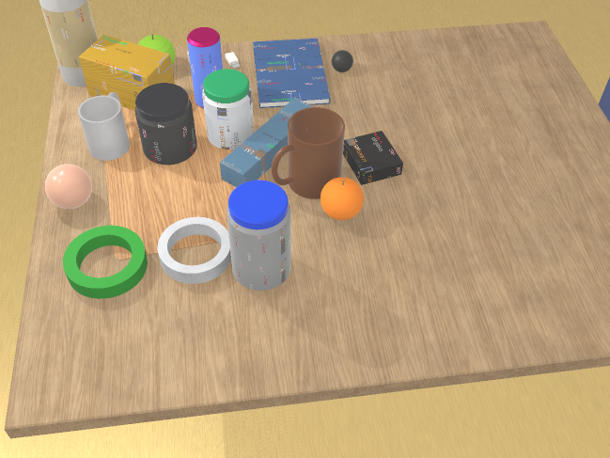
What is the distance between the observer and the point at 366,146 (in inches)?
44.64

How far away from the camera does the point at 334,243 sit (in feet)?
3.404

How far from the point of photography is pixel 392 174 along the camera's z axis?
44.18 inches

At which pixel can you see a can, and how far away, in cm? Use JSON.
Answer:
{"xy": [203, 57], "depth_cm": 114.3}

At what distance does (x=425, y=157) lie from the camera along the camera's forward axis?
3.800ft

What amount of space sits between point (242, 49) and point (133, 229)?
47.0 centimetres

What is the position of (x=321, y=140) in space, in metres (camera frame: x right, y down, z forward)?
(0.026, -0.138, 1.109)

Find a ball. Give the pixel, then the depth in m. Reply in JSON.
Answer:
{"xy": [342, 61], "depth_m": 1.272}

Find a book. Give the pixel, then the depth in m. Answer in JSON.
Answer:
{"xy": [289, 72], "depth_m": 1.280}

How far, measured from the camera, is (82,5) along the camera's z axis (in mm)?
1166

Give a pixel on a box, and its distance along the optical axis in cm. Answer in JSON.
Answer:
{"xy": [259, 148], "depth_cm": 111.0}

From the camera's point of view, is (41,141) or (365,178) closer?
(365,178)

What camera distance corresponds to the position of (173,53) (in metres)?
1.267

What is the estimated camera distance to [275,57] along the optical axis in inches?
51.53

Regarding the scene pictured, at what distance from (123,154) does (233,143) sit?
17.9 centimetres

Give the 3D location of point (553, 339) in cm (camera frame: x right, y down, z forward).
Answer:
(32.6, 14.5, 93.6)

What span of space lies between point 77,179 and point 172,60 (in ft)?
1.118

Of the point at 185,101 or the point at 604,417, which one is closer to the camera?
the point at 185,101

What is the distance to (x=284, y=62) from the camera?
51.17 inches

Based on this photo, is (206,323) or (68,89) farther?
(68,89)

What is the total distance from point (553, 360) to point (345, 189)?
1.191ft
